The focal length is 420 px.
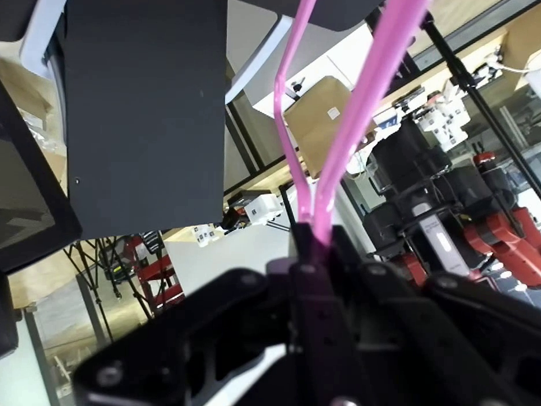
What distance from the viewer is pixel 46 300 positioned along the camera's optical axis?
168.02 inches

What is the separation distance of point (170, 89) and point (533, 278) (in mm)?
2105

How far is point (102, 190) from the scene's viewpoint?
32.81 inches

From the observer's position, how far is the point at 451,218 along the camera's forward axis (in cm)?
238.9

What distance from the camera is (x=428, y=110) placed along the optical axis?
1976 millimetres

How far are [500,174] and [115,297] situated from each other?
3.265m

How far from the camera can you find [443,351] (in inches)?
3.46

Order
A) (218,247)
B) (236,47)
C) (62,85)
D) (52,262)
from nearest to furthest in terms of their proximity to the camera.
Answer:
(62,85)
(236,47)
(218,247)
(52,262)

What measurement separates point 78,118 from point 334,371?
2.700 ft

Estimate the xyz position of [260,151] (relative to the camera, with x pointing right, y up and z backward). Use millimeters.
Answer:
(-50, 259, -2124)

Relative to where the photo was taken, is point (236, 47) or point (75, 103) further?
point (236, 47)

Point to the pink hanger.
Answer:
(364, 108)

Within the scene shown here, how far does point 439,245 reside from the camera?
2.331 meters

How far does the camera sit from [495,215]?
2.224 metres

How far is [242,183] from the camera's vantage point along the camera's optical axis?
195.8 centimetres

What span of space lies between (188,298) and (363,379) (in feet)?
0.168

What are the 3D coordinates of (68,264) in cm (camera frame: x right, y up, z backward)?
(-185.4, -56.0, -377.5)

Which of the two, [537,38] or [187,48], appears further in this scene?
[537,38]
